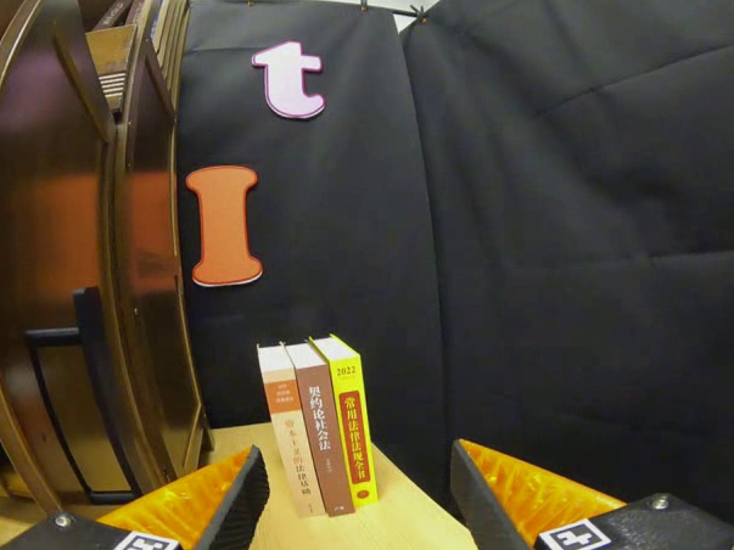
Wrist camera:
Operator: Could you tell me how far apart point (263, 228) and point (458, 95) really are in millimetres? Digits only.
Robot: 743
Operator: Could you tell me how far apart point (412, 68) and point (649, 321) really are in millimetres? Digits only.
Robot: 1194
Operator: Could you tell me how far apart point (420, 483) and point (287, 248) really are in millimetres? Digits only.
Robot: 958
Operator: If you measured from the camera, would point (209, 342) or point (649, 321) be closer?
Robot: point (649, 321)
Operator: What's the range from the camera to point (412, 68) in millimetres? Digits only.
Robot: 1221
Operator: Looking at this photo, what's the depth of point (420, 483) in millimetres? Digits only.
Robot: 1116
